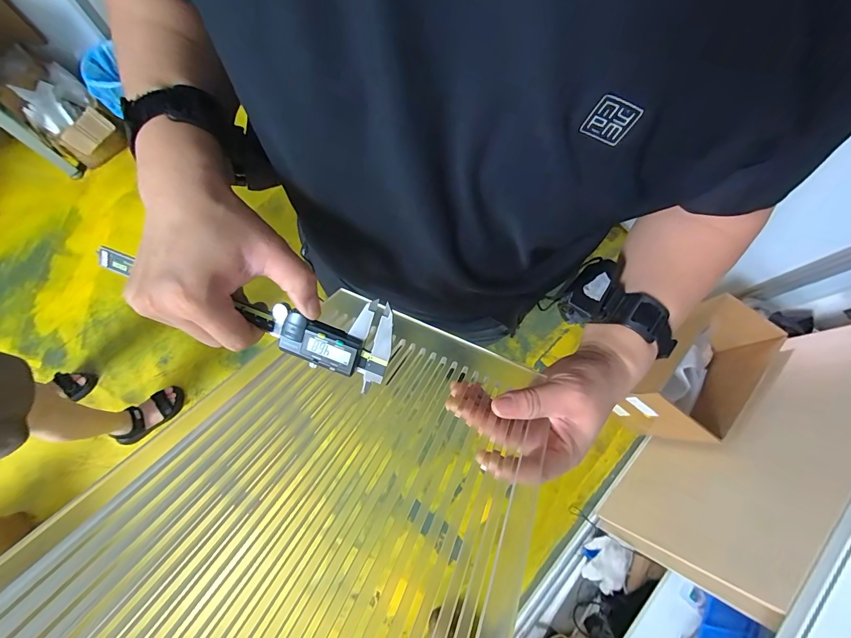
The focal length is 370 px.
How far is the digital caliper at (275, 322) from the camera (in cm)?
27.3
